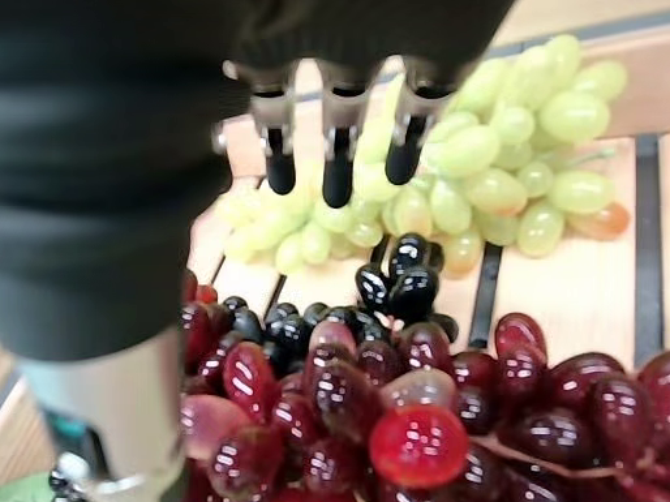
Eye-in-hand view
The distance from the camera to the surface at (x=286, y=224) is 289 millimetres.
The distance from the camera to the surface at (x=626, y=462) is 137 millimetres.
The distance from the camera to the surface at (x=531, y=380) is 164 millimetres.
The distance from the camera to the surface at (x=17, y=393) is 274 millimetres.
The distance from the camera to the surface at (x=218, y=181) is 62 millimetres.
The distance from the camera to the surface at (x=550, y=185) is 238 millimetres.
